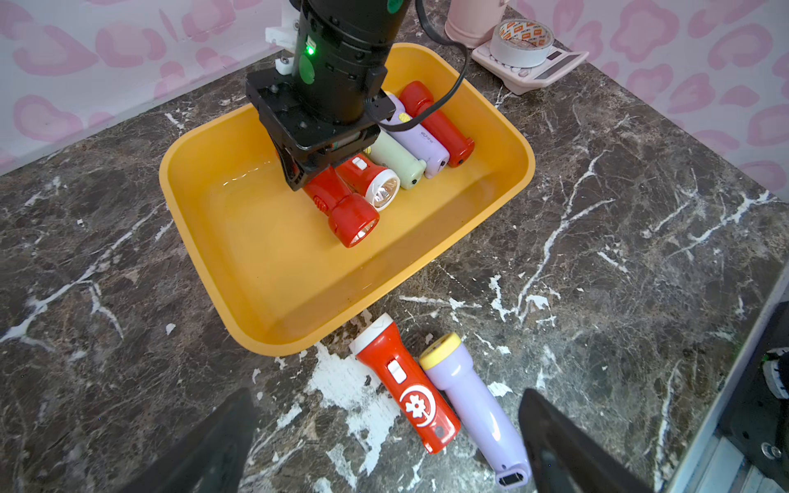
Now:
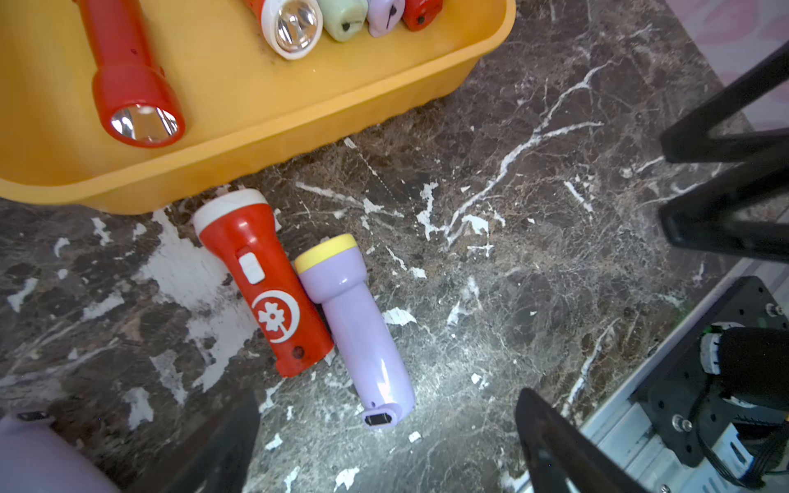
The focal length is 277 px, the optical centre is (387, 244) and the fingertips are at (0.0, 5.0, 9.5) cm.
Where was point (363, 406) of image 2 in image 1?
[491, 471]
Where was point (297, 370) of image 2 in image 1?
[440, 447]
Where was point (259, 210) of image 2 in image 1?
[392, 328]
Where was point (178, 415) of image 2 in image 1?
out of view
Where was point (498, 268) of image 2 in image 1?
[565, 334]
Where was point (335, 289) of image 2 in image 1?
[455, 378]
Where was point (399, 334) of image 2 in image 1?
[502, 404]
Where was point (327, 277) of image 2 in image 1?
[448, 369]
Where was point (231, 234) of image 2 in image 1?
[380, 350]
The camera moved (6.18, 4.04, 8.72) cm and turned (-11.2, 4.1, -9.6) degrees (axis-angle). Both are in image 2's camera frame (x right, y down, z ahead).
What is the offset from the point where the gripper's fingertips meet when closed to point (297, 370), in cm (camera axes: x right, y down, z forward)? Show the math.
Match in image 1: (440, 447)
Lens distortion: small
Without the rotation = (440, 447) rotated by (11.2, -4.1, 9.6) degrees = (389, 376)
Parallax in x = 389 - 297 = 92 px
Pixels from centre = 389 - 387 = 2 px
Depth = (focal length × move right - pixels from centre × move ahead) / parallax = (277 × 6.18 - 2 × 8.72) / 92 = (1711.86 - 17.44) / 92 = 1694.42 / 92 = 18.4 cm
Right of the camera ≈ -6.0 cm
Down from the camera ≈ 7.9 cm
From the fingertips = (right, down, depth) - fingertips = (-6.0, 7.9, 18.4) - (0.0, 5.0, 9.5) = (-6.0, 2.9, 8.9) cm
Between the fingers? no
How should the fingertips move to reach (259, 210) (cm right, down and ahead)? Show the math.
Match in image 1: (392, 328)
Lens distortion: small
Without the rotation = (392, 328) rotated by (11.2, -4.1, 9.6) degrees = (363, 270)
Parallax in x = 363 - 259 = 104 px
Pixels from centre = 363 - 387 = -24 px
Depth = (focal length × move right - pixels from centre × move ahead) / parallax = (277 × 6.18 - (-24) × 8.72) / 104 = (1711.86 - (-209.28)) / 104 = 1921.14 / 104 = 18.5 cm
Right of the camera ≈ -8.6 cm
Down from the camera ≈ -2.1 cm
From the fingertips = (right, down, depth) - fingertips = (-8.6, -2.1, 18.5) - (0.0, 5.0, 9.5) = (-8.6, -7.1, 9.0) cm
Between the fingers? no
